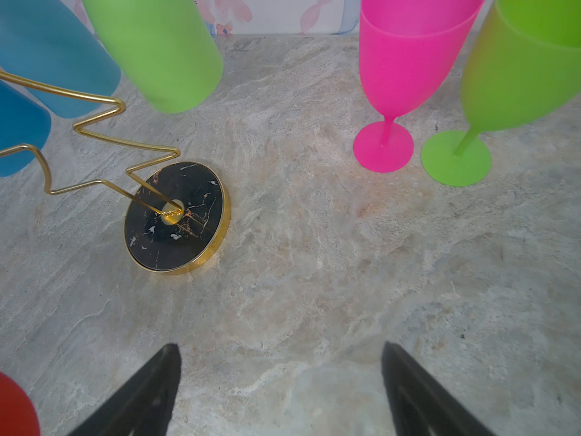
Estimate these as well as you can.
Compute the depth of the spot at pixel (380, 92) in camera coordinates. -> 8.7 in
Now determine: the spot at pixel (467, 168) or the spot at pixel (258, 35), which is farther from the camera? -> the spot at pixel (258, 35)
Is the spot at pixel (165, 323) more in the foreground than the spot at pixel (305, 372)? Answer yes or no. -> no
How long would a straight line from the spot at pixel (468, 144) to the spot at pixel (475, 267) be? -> 5.0 in
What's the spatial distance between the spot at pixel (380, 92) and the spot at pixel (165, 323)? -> 13.4 in
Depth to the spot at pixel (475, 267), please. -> 10.5 in
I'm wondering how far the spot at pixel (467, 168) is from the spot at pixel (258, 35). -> 16.1 in
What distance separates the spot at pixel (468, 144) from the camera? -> 11.2 in
